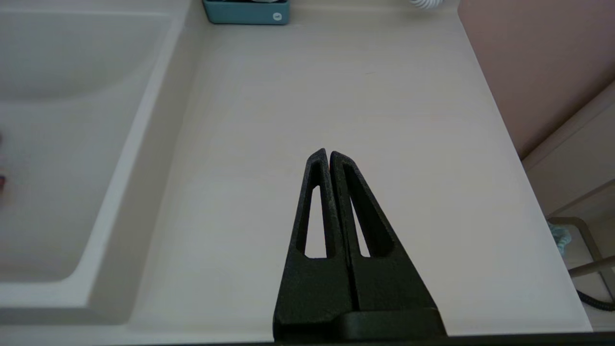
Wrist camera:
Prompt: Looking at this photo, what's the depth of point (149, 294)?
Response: ~26.2cm.

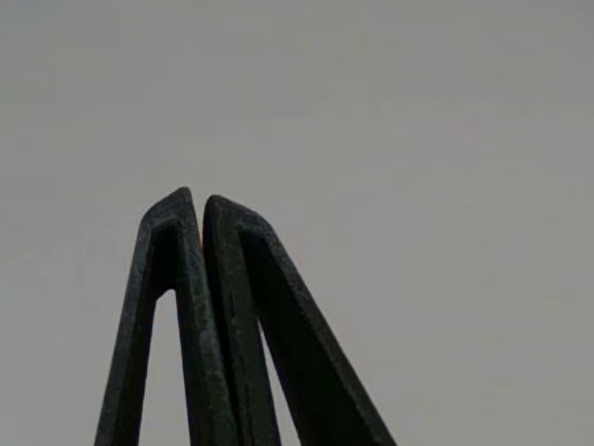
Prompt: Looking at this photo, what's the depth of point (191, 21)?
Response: ~40.2cm.

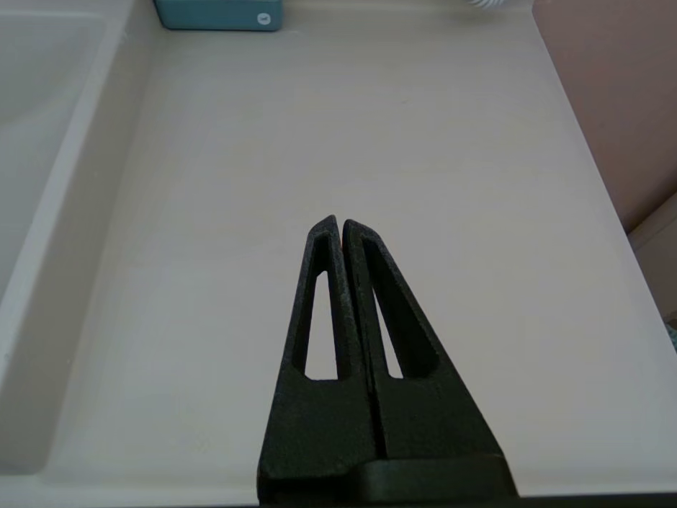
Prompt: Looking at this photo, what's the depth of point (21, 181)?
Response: ~39.6cm.

